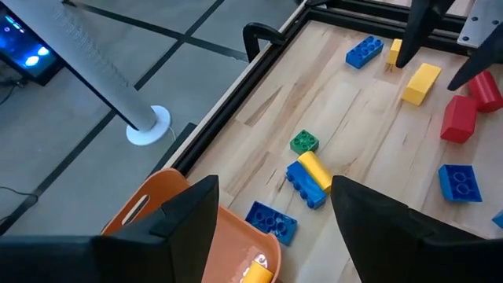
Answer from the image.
Prompt: With y measured upward from the image's bottom edge, is the y of the red block at x=460, y=115 greater than the y of the blue block at x=268, y=220?
[A] no
[B] yes
Response: B

Prompt: In a mirrored copy of the camera image, which side of the green block at x=304, y=142 would the red block at x=460, y=115 appear on: left or right?
[A] right
[B] left
Response: B

Prompt: If objects are stored in an array ordered by image column, with index 0 at the left, which gets index 0: the red block at x=460, y=115 or the blue block at x=268, y=220?
[A] the red block
[B] the blue block
Response: B

